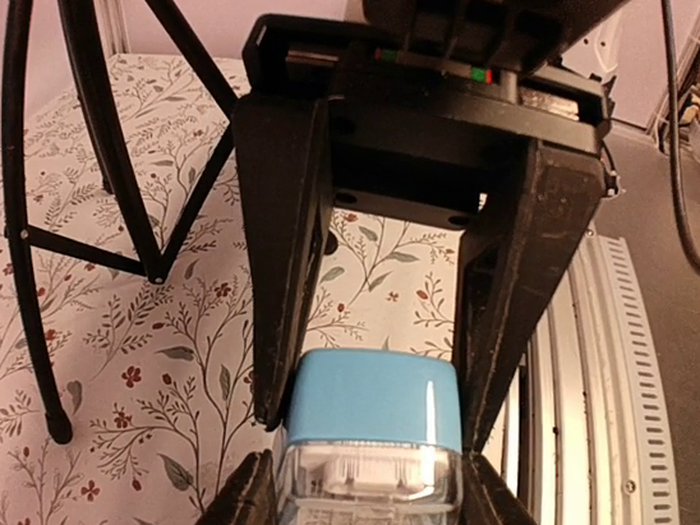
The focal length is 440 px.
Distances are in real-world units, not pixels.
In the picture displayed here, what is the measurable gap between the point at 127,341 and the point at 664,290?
52.3 centimetres

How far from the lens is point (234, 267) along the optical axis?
1.219 ft

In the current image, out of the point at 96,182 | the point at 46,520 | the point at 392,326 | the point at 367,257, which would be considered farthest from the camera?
the point at 96,182

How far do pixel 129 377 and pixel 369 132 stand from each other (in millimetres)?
282

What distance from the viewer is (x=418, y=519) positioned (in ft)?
0.258

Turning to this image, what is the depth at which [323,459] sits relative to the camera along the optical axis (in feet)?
0.272

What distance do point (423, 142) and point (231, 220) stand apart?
1.096 feet

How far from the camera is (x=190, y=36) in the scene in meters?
0.213

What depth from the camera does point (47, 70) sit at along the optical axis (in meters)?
0.562

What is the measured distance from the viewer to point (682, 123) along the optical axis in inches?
23.90

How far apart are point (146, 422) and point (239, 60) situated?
23.55 inches

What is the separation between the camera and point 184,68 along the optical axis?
639 millimetres

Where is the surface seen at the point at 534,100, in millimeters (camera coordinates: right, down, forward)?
(47, -41, 99)

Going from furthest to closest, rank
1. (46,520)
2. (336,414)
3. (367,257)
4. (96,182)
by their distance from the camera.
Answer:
(96,182) > (367,257) > (46,520) > (336,414)

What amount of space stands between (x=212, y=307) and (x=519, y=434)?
25.8 centimetres

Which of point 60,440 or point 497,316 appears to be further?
point 60,440

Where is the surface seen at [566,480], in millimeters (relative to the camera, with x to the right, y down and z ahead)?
(154, 158, 260)

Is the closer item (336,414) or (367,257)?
(336,414)

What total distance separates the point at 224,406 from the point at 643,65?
2.507ft

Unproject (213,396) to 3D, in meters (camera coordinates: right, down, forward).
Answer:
(-0.098, 0.096, 0.293)

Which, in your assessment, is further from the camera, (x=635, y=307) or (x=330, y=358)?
(x=635, y=307)

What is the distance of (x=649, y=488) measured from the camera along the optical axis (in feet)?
0.819

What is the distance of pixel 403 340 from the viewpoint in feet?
1.101
